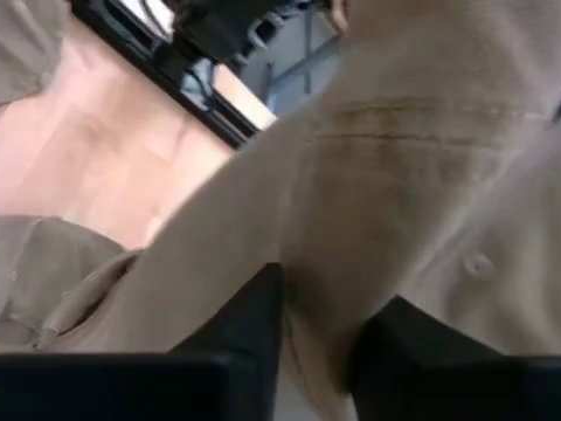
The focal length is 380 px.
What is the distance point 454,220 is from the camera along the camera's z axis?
0.257ft

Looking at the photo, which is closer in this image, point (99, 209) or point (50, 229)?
point (50, 229)

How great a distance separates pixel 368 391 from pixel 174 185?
478 mm

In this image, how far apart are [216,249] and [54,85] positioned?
406 mm

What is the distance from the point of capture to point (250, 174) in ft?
0.412

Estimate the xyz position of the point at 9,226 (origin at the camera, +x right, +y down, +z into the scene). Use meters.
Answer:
(-0.242, 0.014, 0.325)

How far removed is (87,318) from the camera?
0.334 meters

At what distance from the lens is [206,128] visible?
618 millimetres

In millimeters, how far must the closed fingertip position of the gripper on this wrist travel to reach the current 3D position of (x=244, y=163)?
44

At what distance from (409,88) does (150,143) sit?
0.482 m

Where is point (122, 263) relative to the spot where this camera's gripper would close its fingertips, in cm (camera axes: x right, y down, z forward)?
(-15.4, 3.0, 23.4)

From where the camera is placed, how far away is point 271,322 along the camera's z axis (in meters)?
0.074

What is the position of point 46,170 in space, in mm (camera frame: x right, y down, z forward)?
(-244, -42, 380)

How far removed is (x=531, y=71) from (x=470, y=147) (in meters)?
0.019

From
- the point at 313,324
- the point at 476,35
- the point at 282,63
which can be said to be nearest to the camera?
the point at 476,35

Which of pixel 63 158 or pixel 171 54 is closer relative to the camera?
pixel 63 158

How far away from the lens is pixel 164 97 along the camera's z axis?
0.565 m

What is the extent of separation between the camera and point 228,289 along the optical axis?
0.410ft

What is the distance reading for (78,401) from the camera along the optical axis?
0.034 meters

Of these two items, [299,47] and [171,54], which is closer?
[171,54]

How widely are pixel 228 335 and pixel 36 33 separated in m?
0.456

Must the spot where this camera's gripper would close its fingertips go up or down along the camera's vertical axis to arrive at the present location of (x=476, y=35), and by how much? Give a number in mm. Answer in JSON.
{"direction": "up", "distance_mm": 53}

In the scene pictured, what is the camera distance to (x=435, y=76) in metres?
0.077

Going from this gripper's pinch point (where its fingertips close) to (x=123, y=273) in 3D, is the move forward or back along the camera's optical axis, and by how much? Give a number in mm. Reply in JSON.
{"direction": "forward", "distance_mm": 242}

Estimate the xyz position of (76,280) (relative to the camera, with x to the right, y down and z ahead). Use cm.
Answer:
(-19.8, 6.7, 35.6)

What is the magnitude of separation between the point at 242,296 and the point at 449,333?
0.040 meters

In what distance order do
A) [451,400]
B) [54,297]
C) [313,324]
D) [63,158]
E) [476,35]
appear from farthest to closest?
[63,158] > [54,297] > [313,324] > [476,35] > [451,400]
